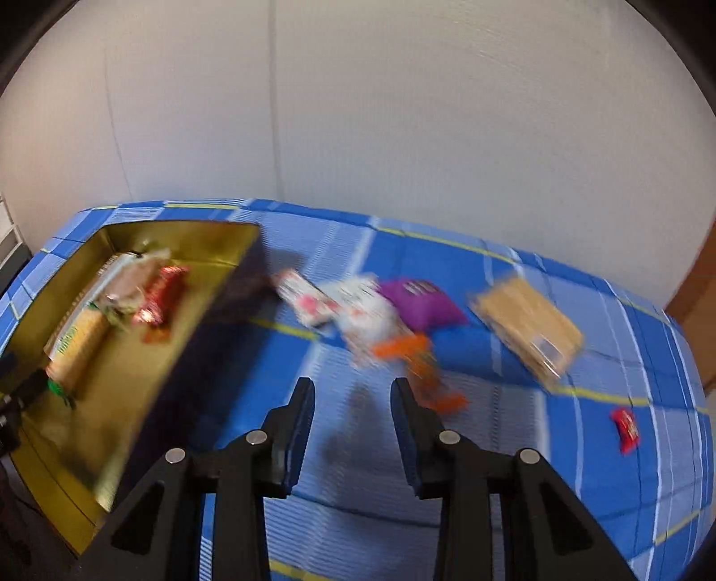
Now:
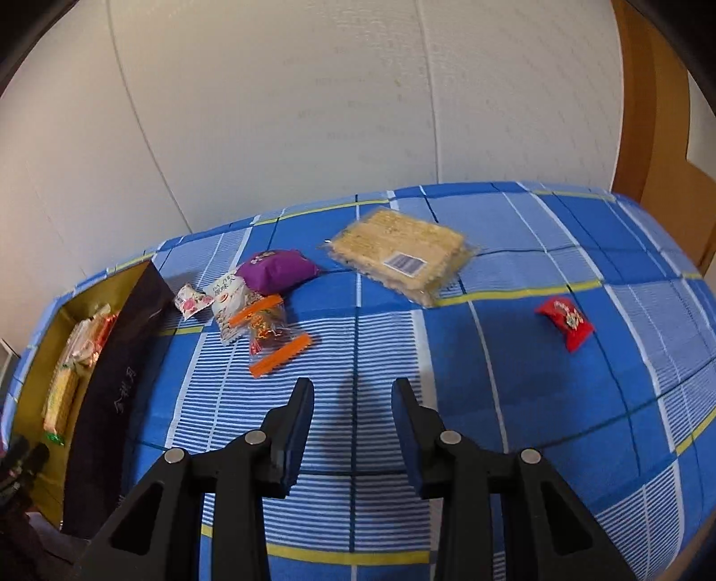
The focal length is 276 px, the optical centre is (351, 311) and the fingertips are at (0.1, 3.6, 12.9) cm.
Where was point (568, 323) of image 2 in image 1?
[629, 432]
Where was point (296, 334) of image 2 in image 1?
[451, 390]
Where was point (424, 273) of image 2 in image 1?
[559, 363]
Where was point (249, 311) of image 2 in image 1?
[403, 347]
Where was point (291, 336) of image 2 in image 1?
[447, 392]
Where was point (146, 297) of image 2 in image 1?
[244, 271]
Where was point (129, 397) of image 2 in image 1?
[203, 394]
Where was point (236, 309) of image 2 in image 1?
[378, 334]
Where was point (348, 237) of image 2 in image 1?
[498, 299]
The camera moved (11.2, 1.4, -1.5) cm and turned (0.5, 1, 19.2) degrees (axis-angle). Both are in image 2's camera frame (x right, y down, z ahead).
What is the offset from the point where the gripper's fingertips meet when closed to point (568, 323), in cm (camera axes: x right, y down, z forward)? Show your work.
In image 1: (629, 432)
Lens distortion: too large to triangulate
Estimated depth ~ 14.1 cm
Right of the camera ~ 14.4 cm
Down from the camera ~ 0.8 cm
From the fingertips = (right, down, depth) - fingertips = (14.4, 0.8, 14.1) - (0.1, 3.6, 12.9) = (14.3, -2.8, 1.2) cm
Between the fingers? no
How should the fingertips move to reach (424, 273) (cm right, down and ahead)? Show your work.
In image 1: (559, 363)
Lens distortion: too large to triangulate
Estimated depth ~ 18.1 cm
Right of the camera ~ 4.9 cm
Down from the camera ~ -2.6 cm
From the fingertips = (right, down, depth) - fingertips = (4.9, -2.6, 18.1) - (0.1, 3.6, 12.9) = (4.8, -6.2, 5.2) cm
Between the fingers? no
